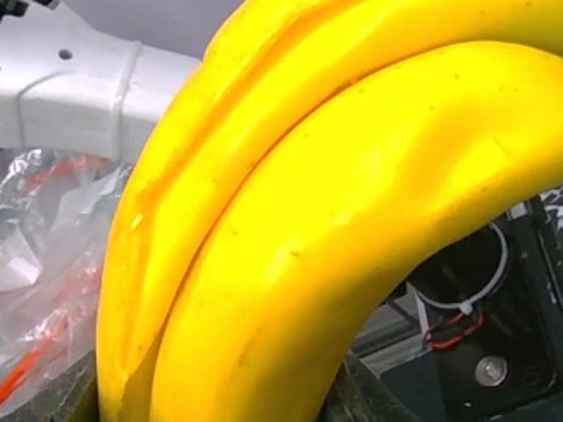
Which of the spot at pixel (26, 68) and the spot at pixel (467, 291) is at the greater distance from the camera? -> spot at pixel (467, 291)
Check whether the distance from the camera to the spot at pixel (458, 93) exceeds 6 in. -> no
So how far away from us is the spot at pixel (81, 247) in this picture in inches? No need to be exact. Just the number. -> 31
Distance of the spot at pixel (341, 398) from the lens in inches? No need to be exact. Just the number. -> 4
Need depth of the spot at pixel (412, 37) from the camera. Answer in inches. No need to be exact. Just the number. -> 4
Tell me the distance from the viewpoint to the spot at pixel (481, 116). Answer in inches. No need to be exact. Just the number. -> 4
